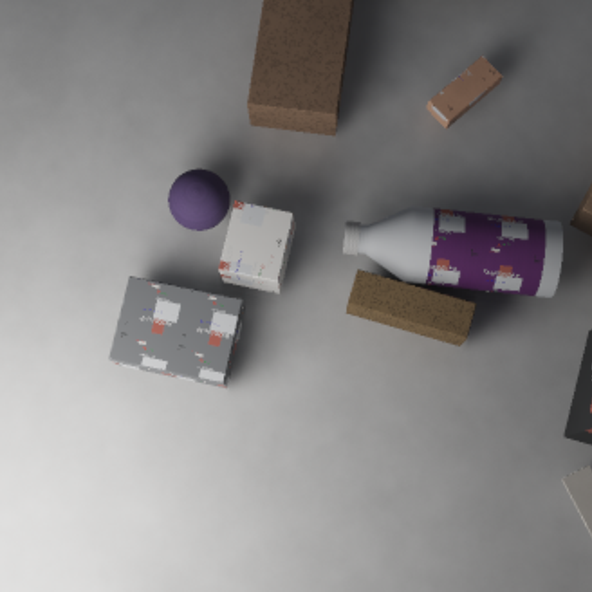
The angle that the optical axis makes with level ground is 79 deg.
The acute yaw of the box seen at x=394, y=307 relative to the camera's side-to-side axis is 17 deg.
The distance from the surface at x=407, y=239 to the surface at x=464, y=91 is 0.172 m.
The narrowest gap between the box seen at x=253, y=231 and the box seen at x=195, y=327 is 0.019 m.
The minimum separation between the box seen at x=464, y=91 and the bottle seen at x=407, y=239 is 0.090 m.
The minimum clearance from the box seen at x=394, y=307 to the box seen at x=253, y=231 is 0.063 m.
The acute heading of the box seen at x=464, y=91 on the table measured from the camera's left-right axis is 41 deg.
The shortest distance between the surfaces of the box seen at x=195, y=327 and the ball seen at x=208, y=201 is 0.056 m.
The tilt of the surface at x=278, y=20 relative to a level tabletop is 0 deg.
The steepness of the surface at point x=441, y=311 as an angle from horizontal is 0 deg.
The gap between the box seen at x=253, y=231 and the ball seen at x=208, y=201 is 0.008 m.
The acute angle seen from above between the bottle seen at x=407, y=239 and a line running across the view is 7 deg.
